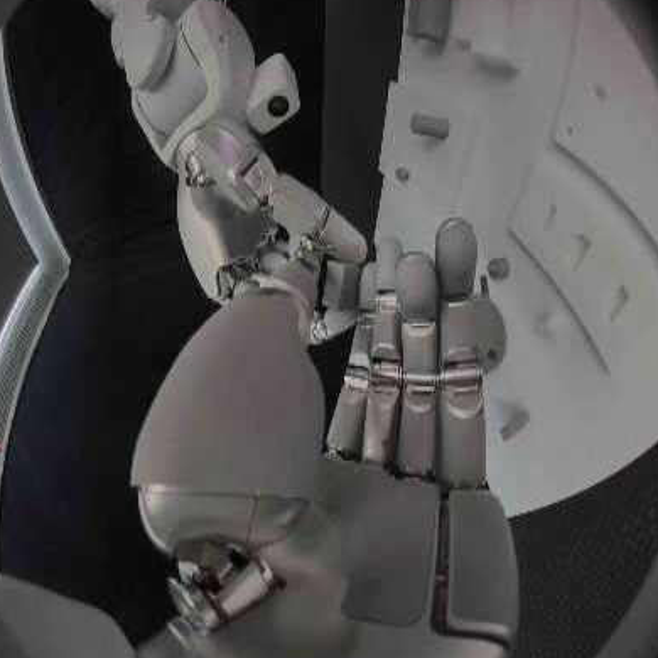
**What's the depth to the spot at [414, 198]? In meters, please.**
approx. 0.245 meters

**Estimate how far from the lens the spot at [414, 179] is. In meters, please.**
approx. 0.234 meters

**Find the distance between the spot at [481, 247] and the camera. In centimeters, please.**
approx. 17.8 centimeters

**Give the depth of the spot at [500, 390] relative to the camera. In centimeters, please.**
approx. 17.9 centimeters

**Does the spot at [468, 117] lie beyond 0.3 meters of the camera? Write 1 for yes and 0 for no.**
0

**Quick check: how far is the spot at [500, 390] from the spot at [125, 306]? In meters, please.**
approx. 1.313 meters

